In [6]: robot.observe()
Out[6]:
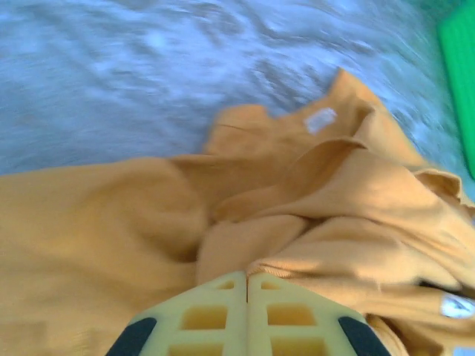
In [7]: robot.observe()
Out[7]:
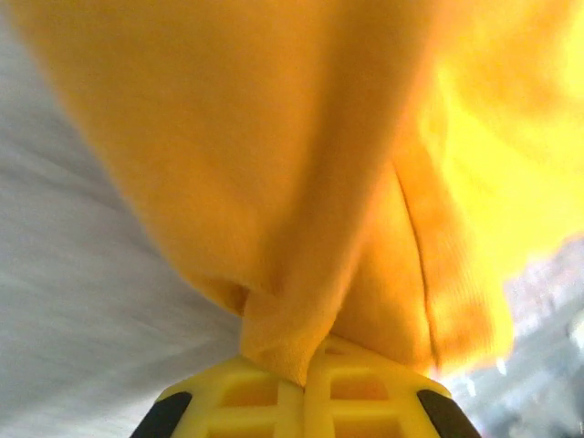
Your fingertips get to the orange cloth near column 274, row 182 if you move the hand 0.6 centimeters to the left, 4.6 centimeters up and 0.2 centimeters forward.
